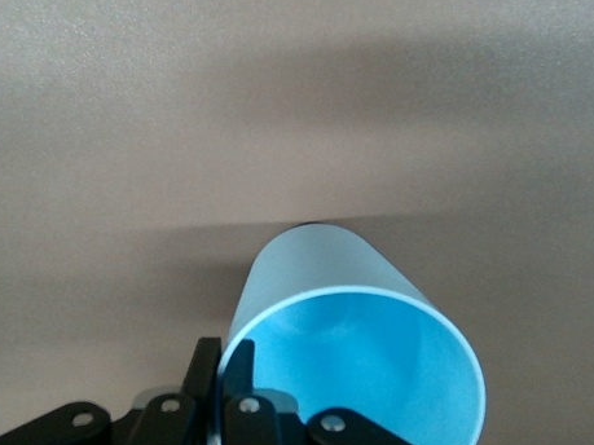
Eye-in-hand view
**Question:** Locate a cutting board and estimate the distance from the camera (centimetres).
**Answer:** There isn't a cutting board in this view.

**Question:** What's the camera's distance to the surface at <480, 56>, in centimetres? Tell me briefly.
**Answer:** About 19.2 centimetres from the camera.

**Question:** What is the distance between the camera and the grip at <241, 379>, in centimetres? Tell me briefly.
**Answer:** Estimated at 13.6 centimetres.

